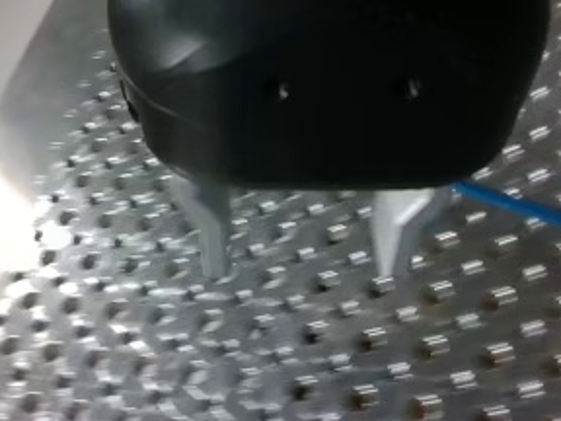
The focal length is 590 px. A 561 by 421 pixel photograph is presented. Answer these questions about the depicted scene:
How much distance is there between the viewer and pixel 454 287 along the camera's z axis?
21.0cm

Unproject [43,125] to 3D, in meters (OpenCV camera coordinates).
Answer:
(-0.120, -0.043, 0.299)

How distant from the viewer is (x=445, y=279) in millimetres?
213

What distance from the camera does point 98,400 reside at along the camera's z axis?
216mm

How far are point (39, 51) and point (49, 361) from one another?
18.4 cm

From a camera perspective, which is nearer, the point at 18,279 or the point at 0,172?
the point at 18,279

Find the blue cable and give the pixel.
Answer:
(552, 215)

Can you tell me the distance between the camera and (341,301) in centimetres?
21.6

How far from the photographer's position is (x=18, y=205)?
0.899 feet

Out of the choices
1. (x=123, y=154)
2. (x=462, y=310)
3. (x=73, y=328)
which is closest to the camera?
(x=462, y=310)

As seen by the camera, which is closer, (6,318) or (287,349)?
(287,349)

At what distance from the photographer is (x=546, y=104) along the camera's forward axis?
24.1cm

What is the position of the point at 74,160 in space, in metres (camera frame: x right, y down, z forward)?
(-0.099, -0.024, 0.284)

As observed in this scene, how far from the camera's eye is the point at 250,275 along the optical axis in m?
0.23

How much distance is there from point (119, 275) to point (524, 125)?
6.84 inches

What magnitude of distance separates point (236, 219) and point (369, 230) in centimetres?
5.5

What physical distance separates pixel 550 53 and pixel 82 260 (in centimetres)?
21.6

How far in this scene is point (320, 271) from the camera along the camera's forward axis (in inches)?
8.82
